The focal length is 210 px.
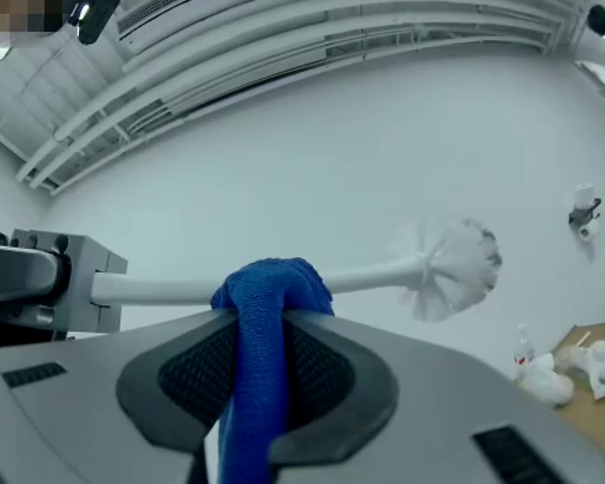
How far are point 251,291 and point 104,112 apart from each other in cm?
181.7

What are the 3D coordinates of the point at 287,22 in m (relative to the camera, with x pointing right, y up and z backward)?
(-0.032, 1.318, -0.853)

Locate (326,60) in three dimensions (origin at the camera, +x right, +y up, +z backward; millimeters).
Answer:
(217, 1248, -1136)

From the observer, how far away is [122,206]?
106.0 centimetres

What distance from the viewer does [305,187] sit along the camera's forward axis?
3.015ft

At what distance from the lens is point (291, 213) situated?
88.3cm

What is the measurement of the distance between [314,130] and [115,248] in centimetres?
136.2

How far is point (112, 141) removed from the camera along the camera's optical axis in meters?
1.369

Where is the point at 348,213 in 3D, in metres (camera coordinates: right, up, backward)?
(0.187, 0.113, -0.848)

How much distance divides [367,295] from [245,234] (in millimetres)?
537

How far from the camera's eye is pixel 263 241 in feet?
2.798

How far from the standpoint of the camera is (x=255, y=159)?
1020 mm

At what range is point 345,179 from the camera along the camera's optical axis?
2.965 ft

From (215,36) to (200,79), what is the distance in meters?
0.344

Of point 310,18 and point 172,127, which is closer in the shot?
point 310,18

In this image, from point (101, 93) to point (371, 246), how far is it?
72.46 inches

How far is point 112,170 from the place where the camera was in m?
1.231

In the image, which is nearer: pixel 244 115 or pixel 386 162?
pixel 386 162

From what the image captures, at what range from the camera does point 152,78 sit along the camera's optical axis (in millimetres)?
871

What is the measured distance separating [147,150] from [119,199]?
46.4 cm

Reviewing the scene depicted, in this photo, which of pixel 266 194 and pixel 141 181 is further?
pixel 141 181
